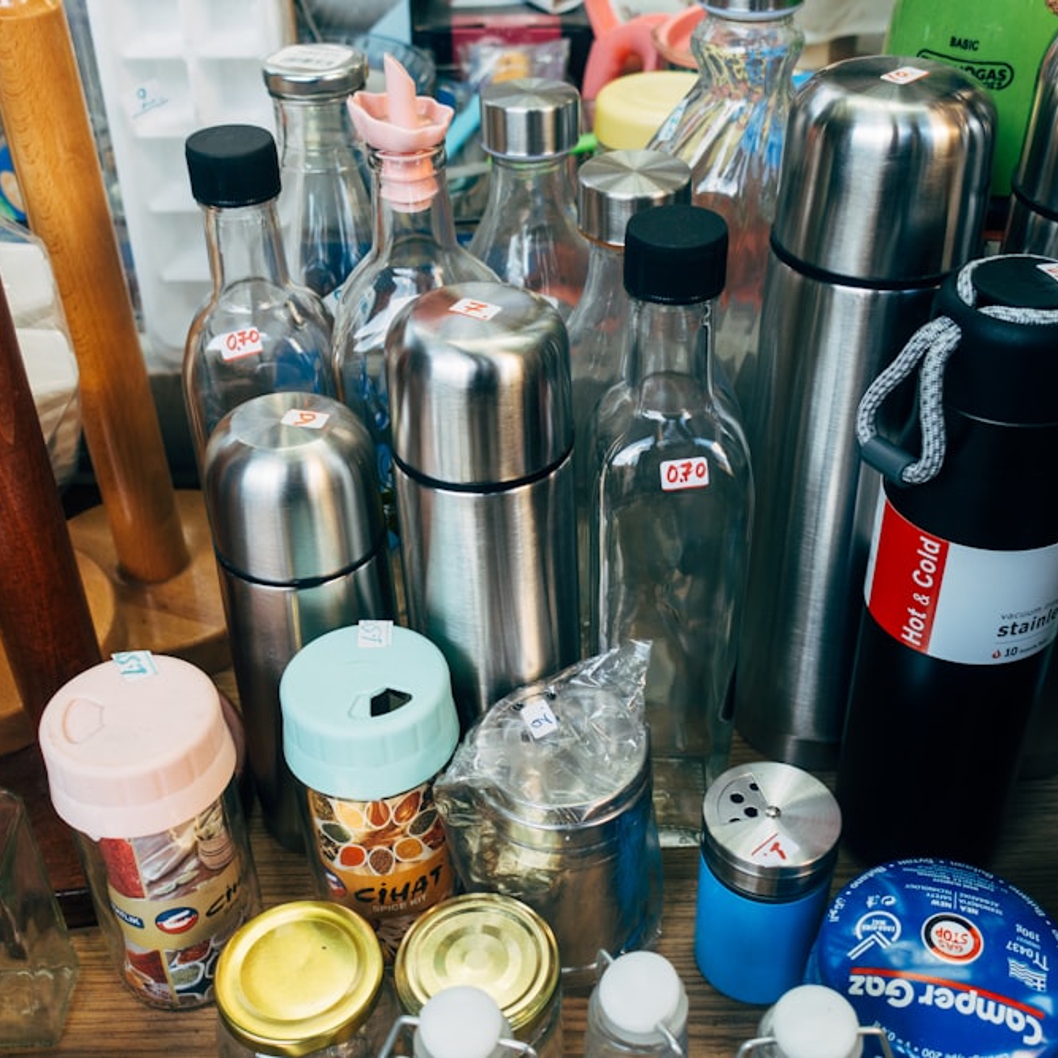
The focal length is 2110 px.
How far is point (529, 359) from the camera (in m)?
0.717
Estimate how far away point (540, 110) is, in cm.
80.7
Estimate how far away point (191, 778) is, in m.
0.730
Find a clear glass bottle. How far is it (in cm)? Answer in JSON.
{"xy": [673, 506], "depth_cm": 81.5}
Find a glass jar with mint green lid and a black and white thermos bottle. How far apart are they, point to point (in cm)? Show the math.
Glass jar with mint green lid: pixel (373, 770), depth ≈ 73.7 cm
Black and white thermos bottle: pixel (969, 551), depth ≈ 71.1 cm
Offset in the image plane ≈ 21.7 cm
Depth offset = 73.7 - 71.1 = 2.6 cm
Distance = √(offset in the image plane² + depth offset²) = √(21.7² + 2.6²) = 21.9 cm
